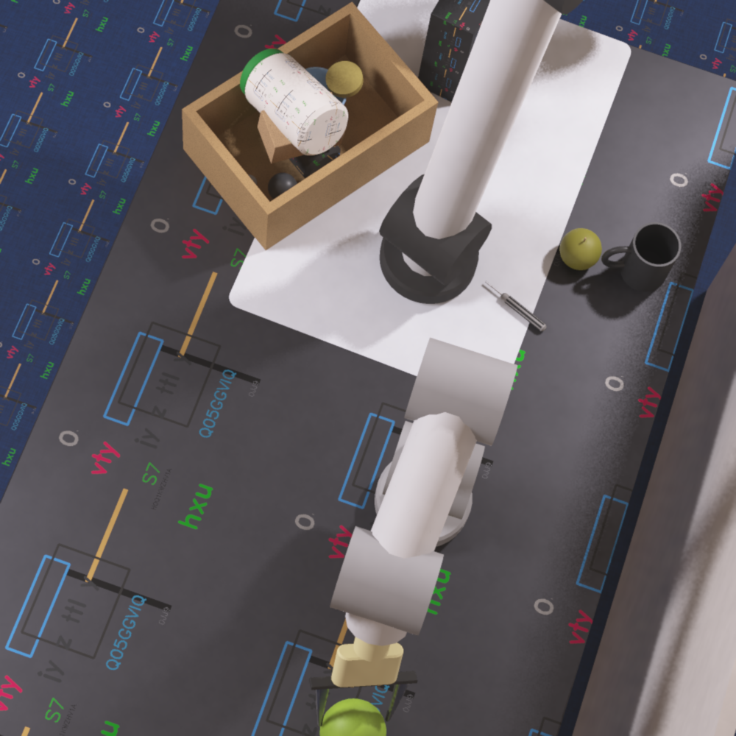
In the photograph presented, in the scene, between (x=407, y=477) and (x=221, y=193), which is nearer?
(x=407, y=477)

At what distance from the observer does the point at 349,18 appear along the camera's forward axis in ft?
8.98

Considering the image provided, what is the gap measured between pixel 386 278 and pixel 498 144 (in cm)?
36.9

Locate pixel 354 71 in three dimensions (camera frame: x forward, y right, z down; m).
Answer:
(2.725, -0.020, -0.426)

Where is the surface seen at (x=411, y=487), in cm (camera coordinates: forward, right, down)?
(219.1, 5.0, 13.8)

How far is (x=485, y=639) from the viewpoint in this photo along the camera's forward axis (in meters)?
2.54

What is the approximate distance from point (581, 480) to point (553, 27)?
27.47 inches

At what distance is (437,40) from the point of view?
8.830ft

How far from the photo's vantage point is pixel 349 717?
2.35 metres

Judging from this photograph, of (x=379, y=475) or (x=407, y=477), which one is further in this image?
(x=379, y=475)

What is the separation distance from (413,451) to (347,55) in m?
0.84

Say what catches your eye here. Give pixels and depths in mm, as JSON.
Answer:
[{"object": "ball", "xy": [280, 184], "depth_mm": 2704}, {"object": "mug", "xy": [647, 257], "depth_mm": 2753}]

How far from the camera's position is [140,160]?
3.55 metres

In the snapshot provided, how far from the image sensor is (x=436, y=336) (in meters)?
2.69

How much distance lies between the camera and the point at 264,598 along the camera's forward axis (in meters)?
2.54

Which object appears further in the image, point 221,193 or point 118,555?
point 221,193

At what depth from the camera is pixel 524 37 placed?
7.214ft

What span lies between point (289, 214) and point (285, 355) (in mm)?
198
